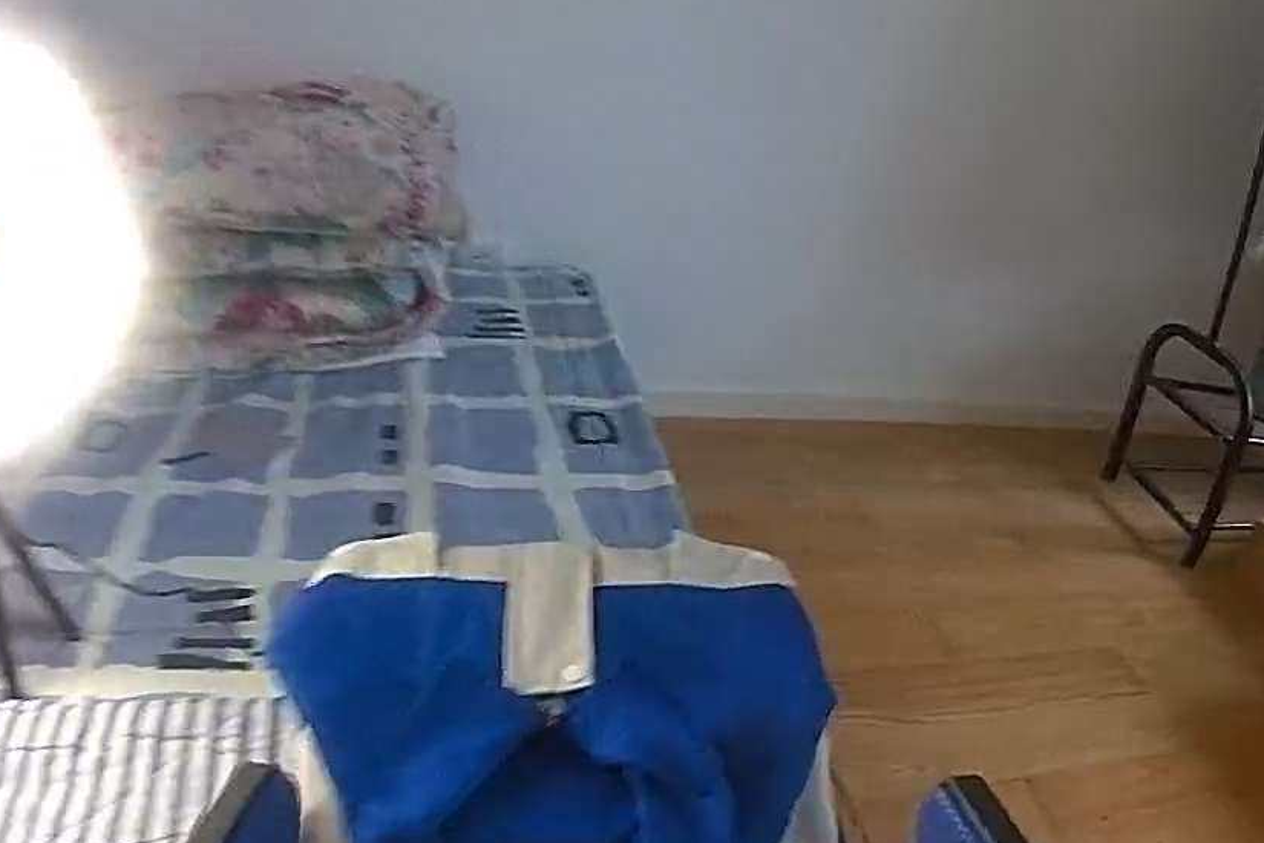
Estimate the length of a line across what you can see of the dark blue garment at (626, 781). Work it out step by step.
True size ≈ 26.6 cm
Edge pixels: (330, 775), (805, 785)
Apparent size = sqrt((805 - 330)^2 + (785 - 775)^2) = 475 px
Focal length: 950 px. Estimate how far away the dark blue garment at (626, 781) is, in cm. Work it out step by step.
Depth = focal length * true size / apparent size = 950 * 26.6 / 475 = 53.2 cm
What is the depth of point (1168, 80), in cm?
154.6
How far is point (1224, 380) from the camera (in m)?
1.632
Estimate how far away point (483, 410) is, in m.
1.119
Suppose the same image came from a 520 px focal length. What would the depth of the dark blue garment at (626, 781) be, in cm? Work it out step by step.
Depth = focal length * true size / apparent size = 520 * 26.6 / 475 = 29.1 cm
